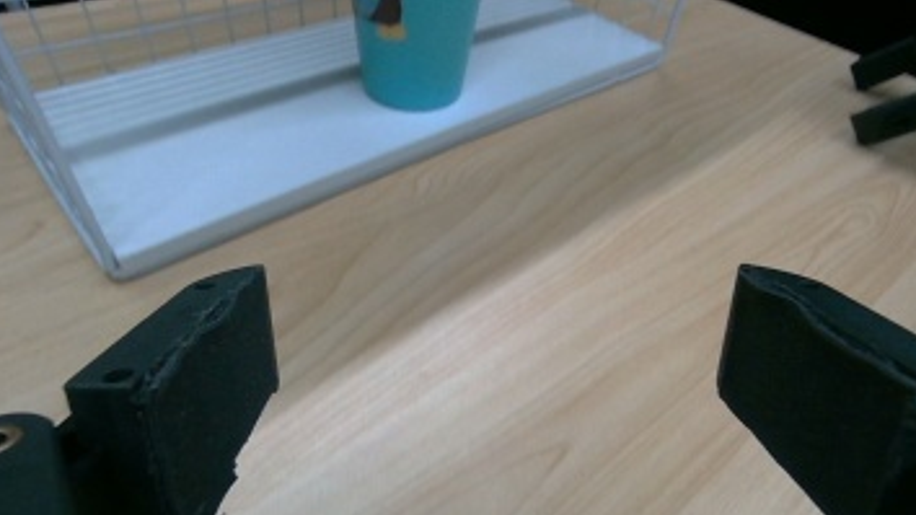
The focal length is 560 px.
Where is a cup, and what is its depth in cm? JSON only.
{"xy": [415, 47], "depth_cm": 29.0}
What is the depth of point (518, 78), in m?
0.361
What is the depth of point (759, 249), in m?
0.294
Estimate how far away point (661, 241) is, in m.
0.288
